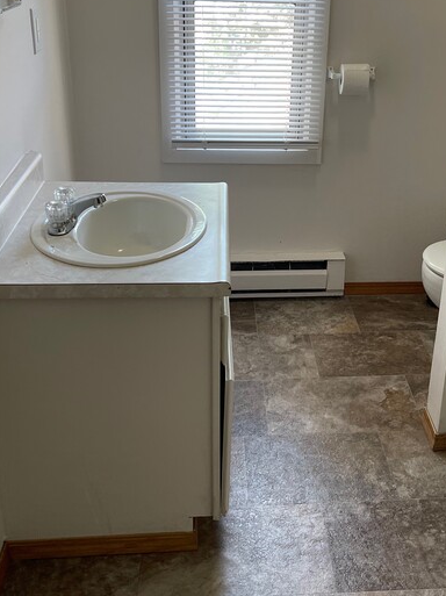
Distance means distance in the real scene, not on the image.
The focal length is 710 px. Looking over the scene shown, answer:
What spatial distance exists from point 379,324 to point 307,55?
1218 millimetres

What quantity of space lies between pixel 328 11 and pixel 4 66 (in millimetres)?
1453

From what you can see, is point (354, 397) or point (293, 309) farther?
point (293, 309)

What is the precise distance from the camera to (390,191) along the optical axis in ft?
10.5

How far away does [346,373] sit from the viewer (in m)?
2.81

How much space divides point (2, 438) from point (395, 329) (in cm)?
180

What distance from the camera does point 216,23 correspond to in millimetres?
2878

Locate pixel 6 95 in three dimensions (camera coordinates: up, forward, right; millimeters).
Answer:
(558, 1970, -595)

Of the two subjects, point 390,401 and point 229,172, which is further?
point 229,172

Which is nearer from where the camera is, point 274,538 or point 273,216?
point 274,538

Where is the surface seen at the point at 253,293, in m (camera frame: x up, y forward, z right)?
(0.02, 3.35, 0.15)

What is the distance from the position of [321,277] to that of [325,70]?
37.4 inches

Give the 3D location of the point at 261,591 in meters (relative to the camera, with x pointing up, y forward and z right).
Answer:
(-0.76, 1.93, 0.11)

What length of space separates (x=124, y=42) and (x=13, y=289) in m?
1.61

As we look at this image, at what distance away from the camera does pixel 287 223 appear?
327cm

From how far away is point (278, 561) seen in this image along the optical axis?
2.02 metres

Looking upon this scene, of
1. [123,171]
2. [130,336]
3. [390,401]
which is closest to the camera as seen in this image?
[130,336]

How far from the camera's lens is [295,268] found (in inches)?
130

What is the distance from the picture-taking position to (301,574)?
1.98 metres

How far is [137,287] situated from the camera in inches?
66.3

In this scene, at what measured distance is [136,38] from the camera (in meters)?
2.91

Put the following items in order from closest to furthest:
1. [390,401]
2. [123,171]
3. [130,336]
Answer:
[130,336] → [390,401] → [123,171]

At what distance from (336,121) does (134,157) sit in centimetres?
90
